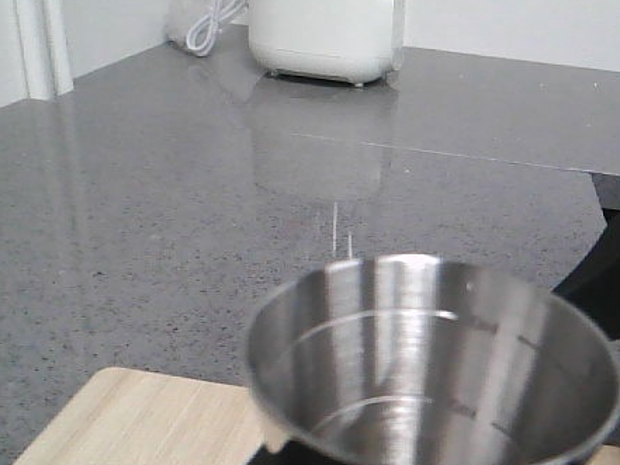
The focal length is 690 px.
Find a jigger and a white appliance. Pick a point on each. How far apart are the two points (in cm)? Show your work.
Jigger: at (421, 382), depth ≈ 10.9 cm
White appliance: at (326, 14), depth ≈ 88.9 cm
Offset in the image plane ≈ 35.9 cm
Depth offset = 88.9 − 10.9 = 78.0 cm
Distance = √(offset in the image plane² + depth offset²) = √(35.9² + 78.0²) = 85.9 cm
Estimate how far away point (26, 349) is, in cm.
37.4
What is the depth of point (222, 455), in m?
0.297
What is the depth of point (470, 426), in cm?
10.9
